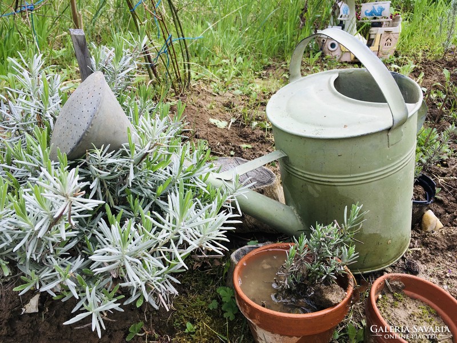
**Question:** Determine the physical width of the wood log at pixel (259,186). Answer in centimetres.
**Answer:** Close to 15.2 centimetres.

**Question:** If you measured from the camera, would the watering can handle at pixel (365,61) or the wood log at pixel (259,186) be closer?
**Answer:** The watering can handle sits closer.

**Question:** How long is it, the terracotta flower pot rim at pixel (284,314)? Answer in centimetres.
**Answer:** 17.9 centimetres end to end.

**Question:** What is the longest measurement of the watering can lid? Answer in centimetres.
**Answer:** I'd put the watering can lid at 23.9 centimetres.

